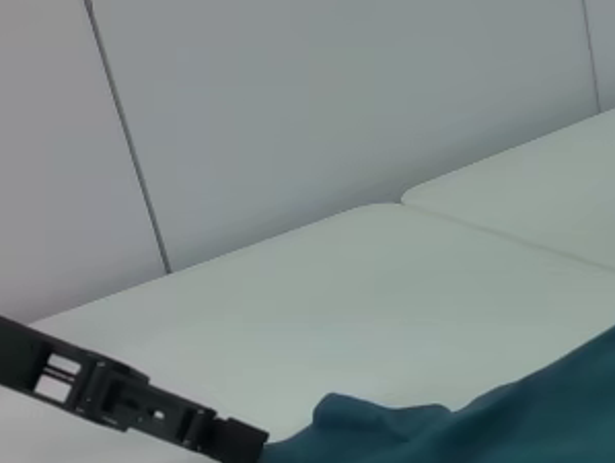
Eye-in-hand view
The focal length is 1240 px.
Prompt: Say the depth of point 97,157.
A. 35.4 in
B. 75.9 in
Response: A. 35.4 in

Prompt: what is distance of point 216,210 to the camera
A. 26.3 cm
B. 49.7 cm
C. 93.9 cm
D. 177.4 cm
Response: C. 93.9 cm

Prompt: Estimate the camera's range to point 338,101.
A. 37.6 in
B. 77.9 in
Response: A. 37.6 in

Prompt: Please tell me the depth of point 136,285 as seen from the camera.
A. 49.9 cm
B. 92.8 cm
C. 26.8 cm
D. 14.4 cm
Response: B. 92.8 cm

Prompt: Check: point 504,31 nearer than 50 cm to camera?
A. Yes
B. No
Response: B. No

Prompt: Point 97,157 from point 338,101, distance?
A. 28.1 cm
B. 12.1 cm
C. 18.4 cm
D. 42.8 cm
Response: C. 18.4 cm

